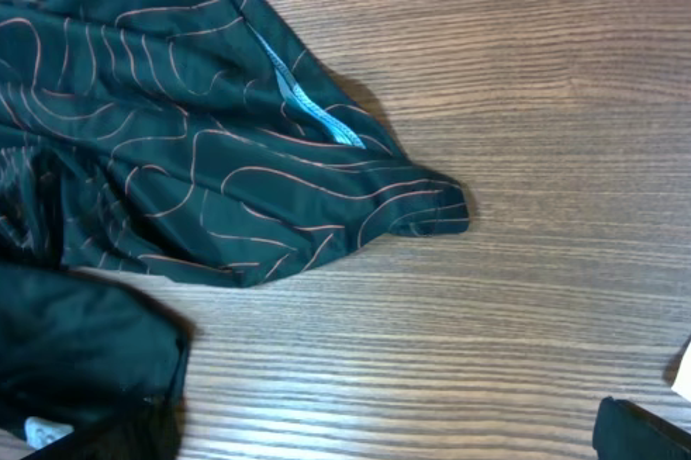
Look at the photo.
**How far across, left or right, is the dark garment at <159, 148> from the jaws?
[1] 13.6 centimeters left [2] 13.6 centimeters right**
[1] 13.6 centimeters left

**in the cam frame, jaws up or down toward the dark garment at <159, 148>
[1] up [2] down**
[1] up

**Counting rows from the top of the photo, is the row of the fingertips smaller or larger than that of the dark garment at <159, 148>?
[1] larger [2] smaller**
[1] larger

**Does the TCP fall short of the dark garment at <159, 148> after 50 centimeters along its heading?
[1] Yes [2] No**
[2] No

